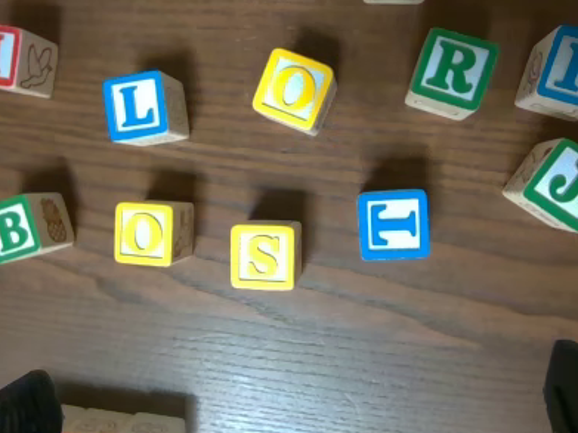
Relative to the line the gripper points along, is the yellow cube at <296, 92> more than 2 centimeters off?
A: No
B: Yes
B
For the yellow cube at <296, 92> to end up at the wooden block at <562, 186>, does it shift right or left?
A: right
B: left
A
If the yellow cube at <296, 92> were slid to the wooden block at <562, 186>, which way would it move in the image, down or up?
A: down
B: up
A
